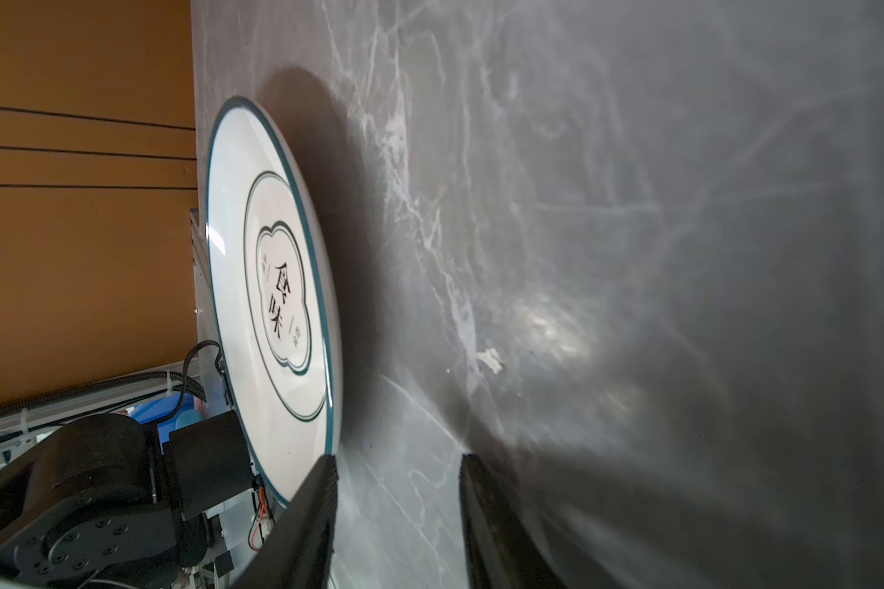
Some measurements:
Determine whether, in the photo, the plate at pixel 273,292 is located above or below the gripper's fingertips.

above

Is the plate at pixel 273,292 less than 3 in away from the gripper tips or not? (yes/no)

no

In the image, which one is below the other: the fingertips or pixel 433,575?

pixel 433,575

